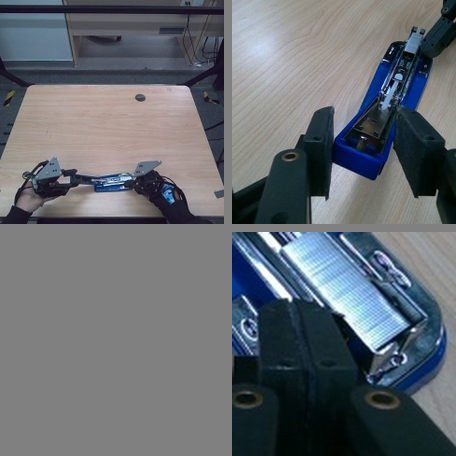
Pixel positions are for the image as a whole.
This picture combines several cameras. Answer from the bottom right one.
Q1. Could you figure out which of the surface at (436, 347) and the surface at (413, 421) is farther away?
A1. surface at (436, 347)

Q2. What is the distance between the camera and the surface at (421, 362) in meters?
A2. 0.120

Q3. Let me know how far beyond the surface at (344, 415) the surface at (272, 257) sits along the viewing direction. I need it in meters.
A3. 0.039

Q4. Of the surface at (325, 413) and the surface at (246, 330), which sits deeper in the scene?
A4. surface at (246, 330)

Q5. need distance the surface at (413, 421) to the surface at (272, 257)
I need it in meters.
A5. 0.066

